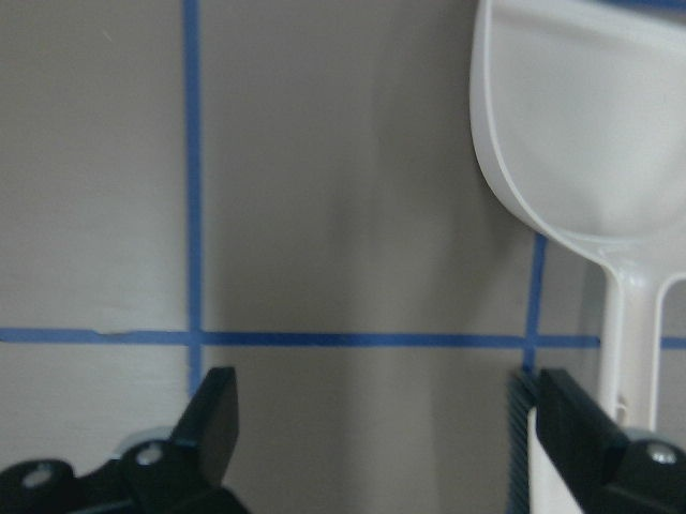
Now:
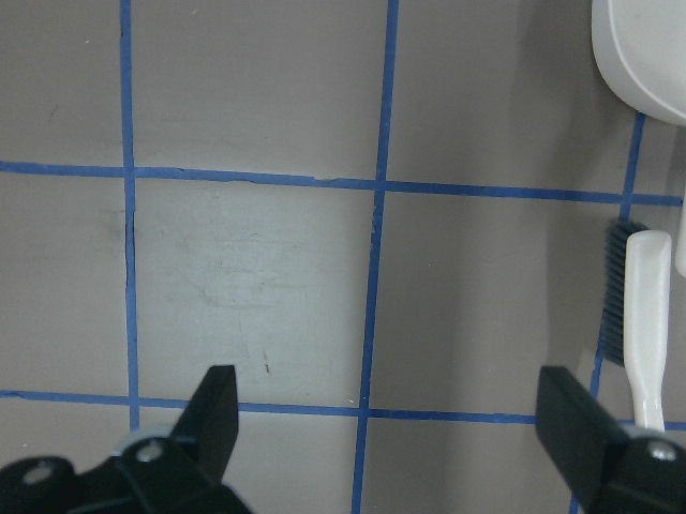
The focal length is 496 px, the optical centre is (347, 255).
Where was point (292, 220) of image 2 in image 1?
[64, 392]
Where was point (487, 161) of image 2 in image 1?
[344, 299]
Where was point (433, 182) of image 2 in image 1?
[271, 331]
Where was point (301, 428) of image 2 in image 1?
out of view
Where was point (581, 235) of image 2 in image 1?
[474, 391]
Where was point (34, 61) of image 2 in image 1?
out of view
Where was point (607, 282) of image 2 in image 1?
[510, 451]
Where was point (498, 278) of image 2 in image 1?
[367, 457]
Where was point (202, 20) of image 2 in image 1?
out of view
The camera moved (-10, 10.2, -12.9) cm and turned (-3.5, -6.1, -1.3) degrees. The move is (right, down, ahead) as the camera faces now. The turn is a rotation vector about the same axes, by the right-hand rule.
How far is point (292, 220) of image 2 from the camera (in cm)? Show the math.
In image 1: (64, 392)
Lens distortion: small
Without the rotation = (64, 392) rotated by (3.5, 6.1, 1.3) degrees = (131, 348)
Parallax in x = 131 - 292 = -161 px
Pixels from centre = 131 - 347 = -216 px
Depth = (focal length * move right - pixels from centre * move ahead) / parallax = (496 * (-10) - (-216) * (-12.9)) / (-161) = (-4960 - 2786.4) / (-161) = -7746.4 / (-161) = 48.1 cm
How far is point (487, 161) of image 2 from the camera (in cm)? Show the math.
In image 1: (344, 299)
Lens distortion: small
Without the rotation = (344, 299) rotated by (3.5, 6.1, 1.3) degrees = (396, 269)
Parallax in y = 269 - 161 = 108 px
Pixels from centre = 269 - 255 = 14 px
Depth = (focal length * move down - pixels from centre * move ahead) / parallax = (496 * 10.2 - 14 * (-12.9)) / 108 = (5059.2 - (-180.6)) / 108 = 5239.8 / 108 = 48.5 cm
